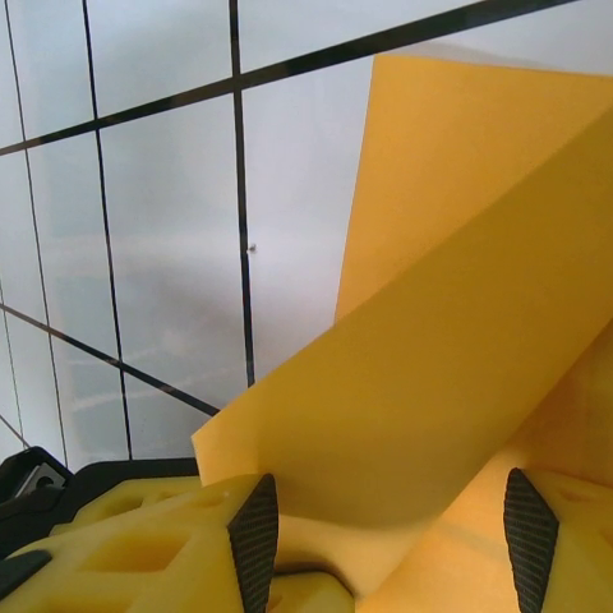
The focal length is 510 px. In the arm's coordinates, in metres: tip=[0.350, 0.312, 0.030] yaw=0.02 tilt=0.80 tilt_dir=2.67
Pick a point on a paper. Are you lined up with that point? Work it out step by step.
Paper: at (483, 321)
Going straight down, the gripper lands at: (391, 498)
Offset right in the image ≈ 0.021 m
Offset up in the image ≈ 0.035 m
Image right, in the arm's axes = (cos(yaw), sin(yaw)) = (cos(0.02), sin(0.02)) = (1.000, 0.020)
Image up, in the arm's axes = (-sin(yaw), cos(yaw)) = (-0.020, 1.000)
Move = offset right · image right + offset up · image up = 0.021 · (1.000, 0.020) + 0.035 · (-0.020, 1.000) = (0.020, 0.035) m
New position = tip + move = (0.350, 0.312) + (0.020, 0.035) = (0.370, 0.347) m
Distance to move = √(0.020² + 0.035²) = 0.040 m
Lined up (within 0.02 m)? 0.040 ≥ 0.02, so no
